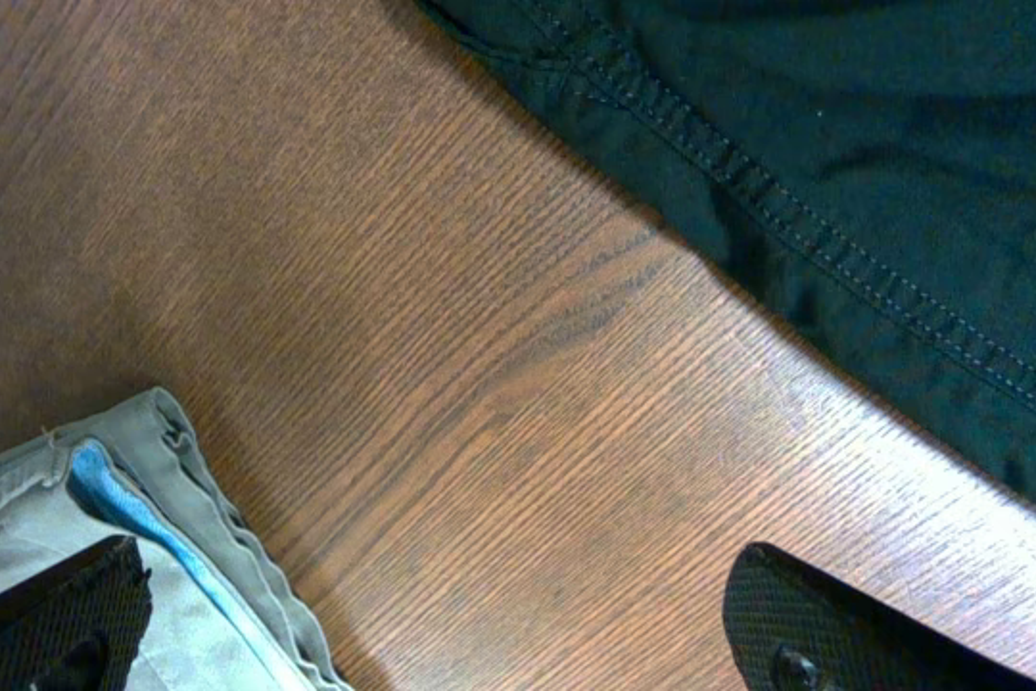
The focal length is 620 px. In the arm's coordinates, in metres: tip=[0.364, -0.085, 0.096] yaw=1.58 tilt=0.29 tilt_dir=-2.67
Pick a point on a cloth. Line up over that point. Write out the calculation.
Cloth: pixel (827, 127)
Spot straight below the gripper: (481, 395)
Error right in the picture ≈ 0.095 m
Error up in the picture ≈ 0.080 m
Picture right, in the arm's axes = (cos(yaw), sin(yaw)) = (cos(1.58), sin(1.58)) = (-0.009, 1.000)
Picture up, in the arm's axes = (-sin(yaw), cos(yaw)) = (-1.000, -0.009)
Move = error right * picture right + error up * picture up = 0.095 * (-0.009, 1.000) + 0.080 * (-1.000, -0.009) = (-0.081, 0.094) m
Target = tip + move = (0.364, -0.085) + (-0.081, 0.094) = (0.283, 0.009) m
Length of the move = sqrt((-0.081)^2 + 0.094^2) = 0.124 m
Already lined up (within 0.02 m)? 0.124 >= 0.02, so no
